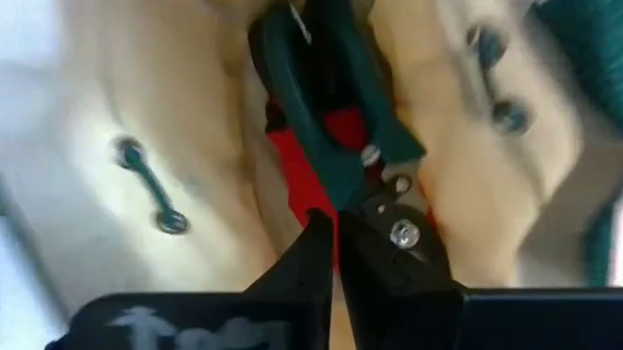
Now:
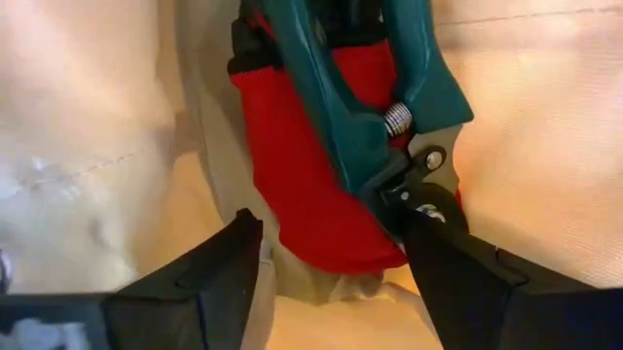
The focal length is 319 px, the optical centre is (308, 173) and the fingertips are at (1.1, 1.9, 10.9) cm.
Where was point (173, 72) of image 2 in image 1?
[236, 130]
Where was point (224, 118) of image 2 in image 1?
[270, 159]
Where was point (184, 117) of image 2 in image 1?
[244, 158]
